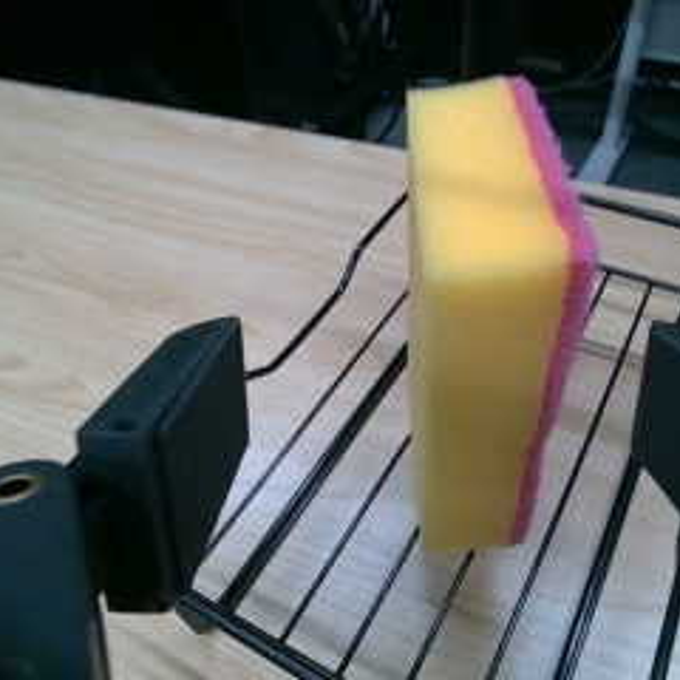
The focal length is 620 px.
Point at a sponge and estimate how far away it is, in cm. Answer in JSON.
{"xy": [502, 239], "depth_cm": 10.6}
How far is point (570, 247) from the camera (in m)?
0.103
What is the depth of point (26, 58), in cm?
128.3
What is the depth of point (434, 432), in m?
0.137
